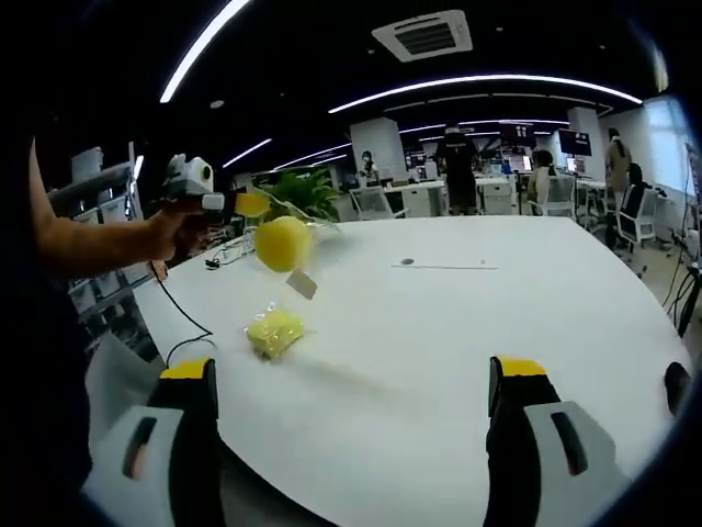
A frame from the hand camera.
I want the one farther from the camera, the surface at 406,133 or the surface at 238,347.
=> surface at 406,133
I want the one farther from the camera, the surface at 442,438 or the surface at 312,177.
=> surface at 312,177
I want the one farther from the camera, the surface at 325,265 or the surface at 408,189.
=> surface at 408,189
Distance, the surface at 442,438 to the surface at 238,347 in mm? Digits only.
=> 391
